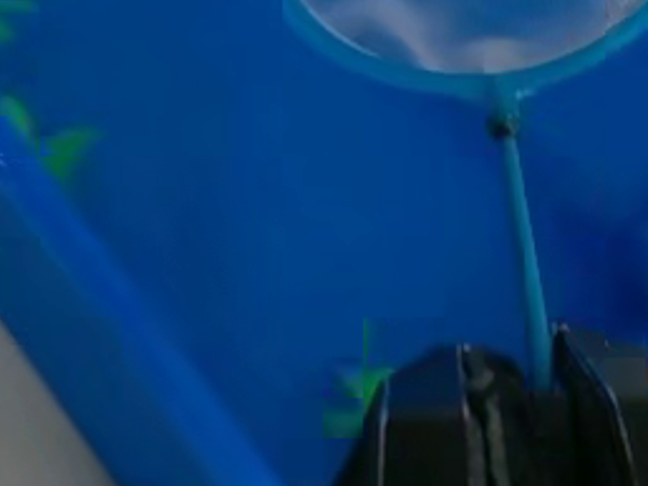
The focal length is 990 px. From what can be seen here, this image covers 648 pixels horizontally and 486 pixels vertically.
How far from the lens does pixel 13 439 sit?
232mm

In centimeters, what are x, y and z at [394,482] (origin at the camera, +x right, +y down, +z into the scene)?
(0.5, 1.6, 6.7)

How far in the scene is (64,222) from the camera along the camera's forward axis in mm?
195

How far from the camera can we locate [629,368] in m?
0.08

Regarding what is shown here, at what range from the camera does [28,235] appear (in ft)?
0.65

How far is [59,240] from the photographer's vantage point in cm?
19.4

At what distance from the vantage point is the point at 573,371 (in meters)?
0.08

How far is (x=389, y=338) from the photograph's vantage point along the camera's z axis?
10.40 inches

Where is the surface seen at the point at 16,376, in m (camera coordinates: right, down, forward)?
(-0.071, 0.031, 0.240)

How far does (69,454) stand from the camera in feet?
0.77

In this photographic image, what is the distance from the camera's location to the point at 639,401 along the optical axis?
0.07 meters
